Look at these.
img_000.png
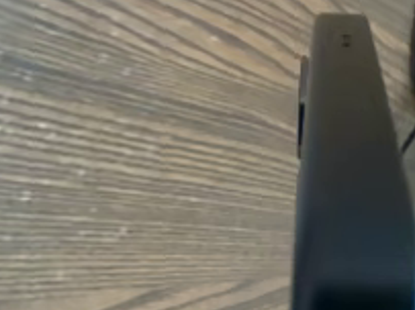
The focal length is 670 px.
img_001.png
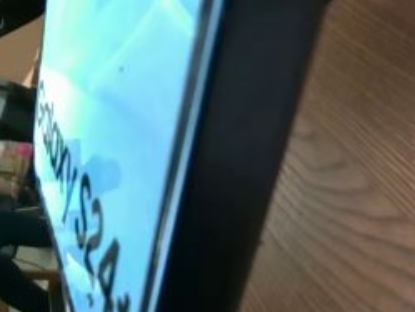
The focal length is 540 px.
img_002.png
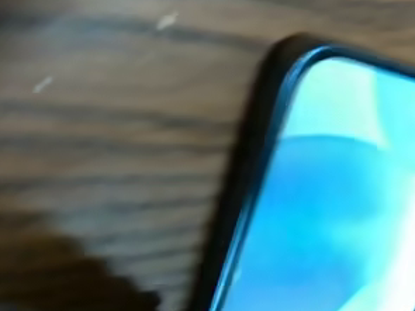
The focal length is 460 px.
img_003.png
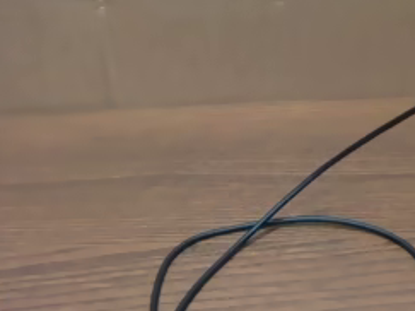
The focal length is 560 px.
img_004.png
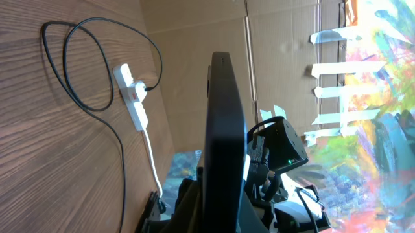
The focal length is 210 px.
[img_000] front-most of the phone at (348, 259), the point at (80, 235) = The phone at (348, 259)
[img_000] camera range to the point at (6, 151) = 24 centimeters
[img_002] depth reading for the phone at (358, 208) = 10 centimeters
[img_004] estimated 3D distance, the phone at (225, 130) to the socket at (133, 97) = 58 centimeters
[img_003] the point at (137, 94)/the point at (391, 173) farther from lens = The point at (137, 94)
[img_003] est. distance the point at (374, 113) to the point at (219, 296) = 30 centimeters
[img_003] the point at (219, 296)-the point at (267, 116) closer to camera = The point at (219, 296)
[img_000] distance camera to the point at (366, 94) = 8 centimeters
